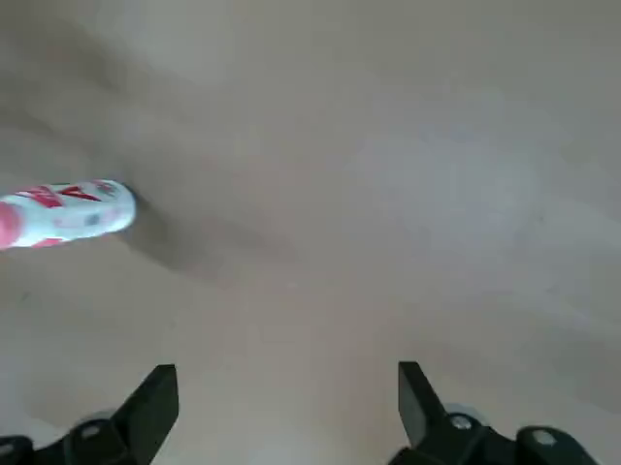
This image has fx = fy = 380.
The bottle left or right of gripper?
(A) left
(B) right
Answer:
(A)
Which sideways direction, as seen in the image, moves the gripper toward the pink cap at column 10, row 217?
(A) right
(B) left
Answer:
(B)
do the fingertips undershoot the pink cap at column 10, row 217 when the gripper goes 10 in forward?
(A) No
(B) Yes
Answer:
(A)
